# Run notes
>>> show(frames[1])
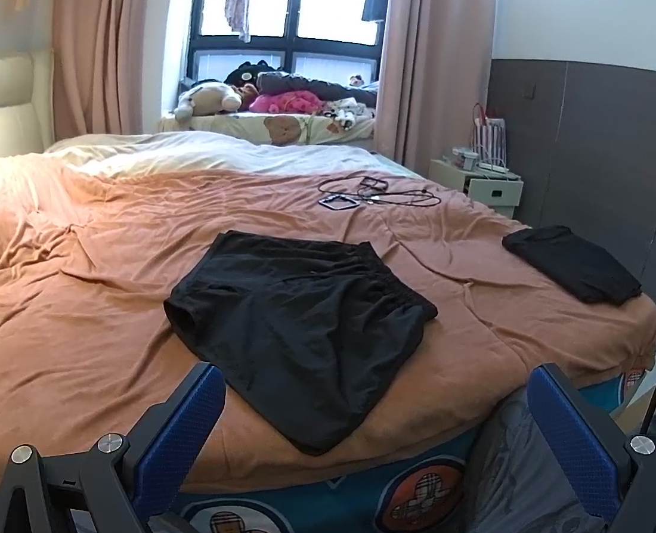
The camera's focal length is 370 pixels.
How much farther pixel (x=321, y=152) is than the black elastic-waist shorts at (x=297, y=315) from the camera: 119cm.
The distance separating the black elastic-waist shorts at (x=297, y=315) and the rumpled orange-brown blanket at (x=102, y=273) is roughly 39cm.
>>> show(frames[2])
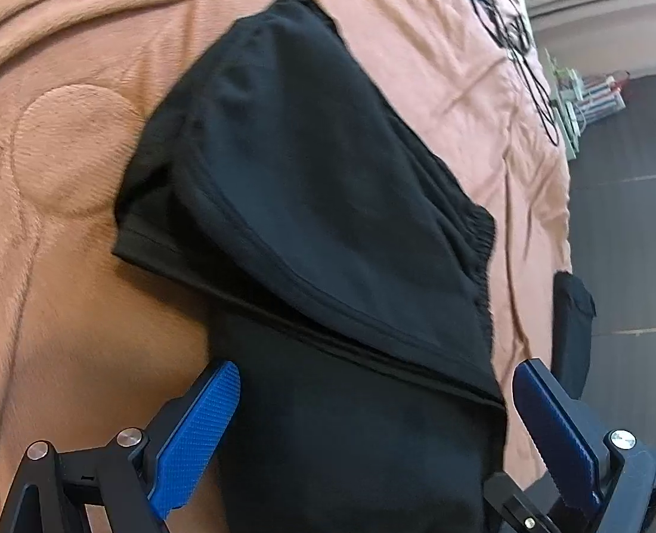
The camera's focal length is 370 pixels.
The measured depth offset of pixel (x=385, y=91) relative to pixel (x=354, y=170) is 11cm.
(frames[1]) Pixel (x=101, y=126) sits 155cm from the camera.
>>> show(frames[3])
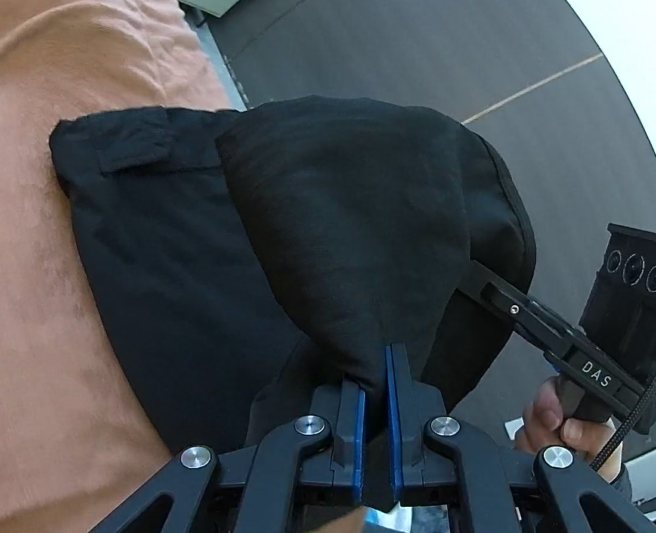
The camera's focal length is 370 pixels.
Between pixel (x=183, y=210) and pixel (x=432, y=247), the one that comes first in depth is pixel (x=432, y=247).
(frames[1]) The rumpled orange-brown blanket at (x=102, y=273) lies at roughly 59cm from the camera.
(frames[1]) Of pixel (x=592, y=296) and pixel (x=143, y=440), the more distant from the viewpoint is pixel (x=592, y=296).
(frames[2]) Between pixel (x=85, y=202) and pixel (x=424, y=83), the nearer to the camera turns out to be pixel (x=85, y=202).
